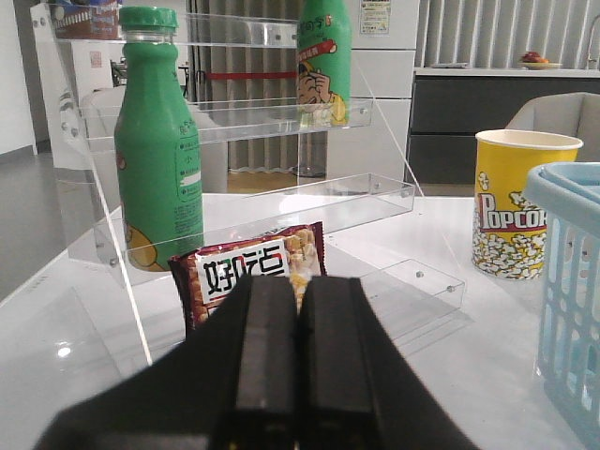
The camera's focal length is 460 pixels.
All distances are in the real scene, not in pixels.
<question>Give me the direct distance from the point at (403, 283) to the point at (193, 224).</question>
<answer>12.1 in</answer>
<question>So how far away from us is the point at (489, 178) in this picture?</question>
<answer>22.5 in</answer>
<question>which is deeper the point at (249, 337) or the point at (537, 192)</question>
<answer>The point at (537, 192)</answer>
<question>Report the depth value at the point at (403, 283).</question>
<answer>23.0 in</answer>
